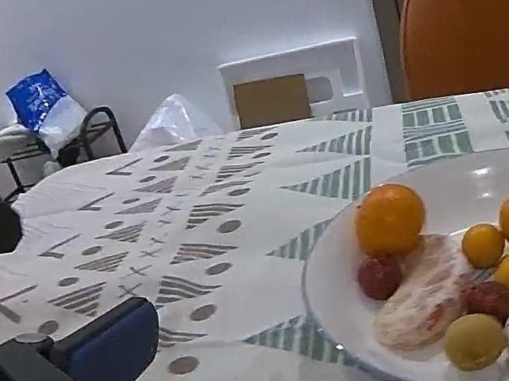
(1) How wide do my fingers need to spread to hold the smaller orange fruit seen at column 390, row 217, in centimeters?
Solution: The smaller orange fruit seen at column 390, row 217: about 4.0 cm.
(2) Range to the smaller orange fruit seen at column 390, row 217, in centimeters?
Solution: Somewhere near 32.5 cm.
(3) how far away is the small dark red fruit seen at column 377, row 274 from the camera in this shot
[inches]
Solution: Maybe 12.3 in.
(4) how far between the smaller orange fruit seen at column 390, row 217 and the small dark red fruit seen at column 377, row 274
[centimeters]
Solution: About 3.3 cm apart.
